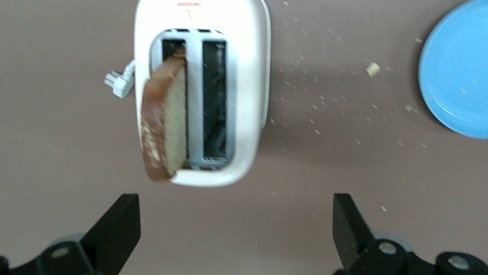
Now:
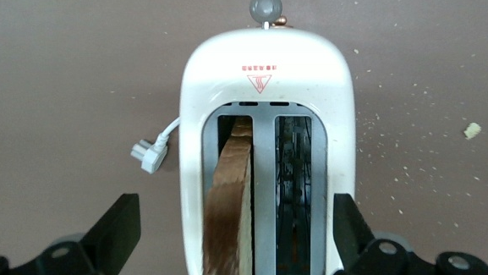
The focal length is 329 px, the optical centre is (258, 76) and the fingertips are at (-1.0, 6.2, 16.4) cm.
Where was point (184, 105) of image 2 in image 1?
[137, 31]
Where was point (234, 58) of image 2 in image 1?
out of view
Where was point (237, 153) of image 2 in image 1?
[171, 62]
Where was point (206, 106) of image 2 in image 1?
[153, 32]
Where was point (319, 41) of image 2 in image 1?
out of view
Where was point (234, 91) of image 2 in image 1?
[172, 21]
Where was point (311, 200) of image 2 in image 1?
[226, 101]
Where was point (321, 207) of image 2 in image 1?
[232, 105]
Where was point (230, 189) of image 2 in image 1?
[161, 80]
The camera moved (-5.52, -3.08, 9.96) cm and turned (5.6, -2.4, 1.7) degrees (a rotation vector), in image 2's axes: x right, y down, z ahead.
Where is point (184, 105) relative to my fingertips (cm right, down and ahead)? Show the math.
In image 1: (137, 31)
Lens distortion: small
Corrected for the turn = (137, 31) rotated by (-5.6, 2.4, -1.7) degrees = (153, 67)
Parallax in y = 67 - 105 = -38 px
Pixels from centre = 67 - 76 = -9 px
Depth = (focal length · move down - pixels from centre · move ahead) / parallax = (329 · (-3.08) - (-9) · 9.96) / (-38) = (-1013.32 - (-89.64)) / (-38) = -923.68 / (-38) = 24.3 cm
Right of the camera = (x - centre x) · depth / focal length = (184 - 258) · 24.3 / 329 = -5.5 cm
Down from the camera = (y - centre y) · depth / focal length = (105 - 76) · 24.3 / 329 = 2.1 cm
Offset = (right, down, depth) - fingertips = (-5.5, 2.1, 24.3) - (-1.0, 6.2, 16.4) = (-4.5, -4.1, 7.9) cm
Between the fingers? no
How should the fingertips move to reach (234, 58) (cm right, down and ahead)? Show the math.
In image 1: out of view, so can't triangulate
Depth by eye ≈ 22.6 cm
Right of the camera = (x - centre x) · depth / focal length = (234 - 258) · 22.6 / 329 = -1.6 cm
Down from the camera = (y - centre y) · depth / focal length = (58 - 76) · 22.6 / 329 = -1.2 cm
Offset = (right, down, depth) - fingertips = (-1.6, -1.2, 22.6) - (-1.0, 6.2, 16.4) = (-0.6, -7.4, 6.2) cm
Between the fingers? no
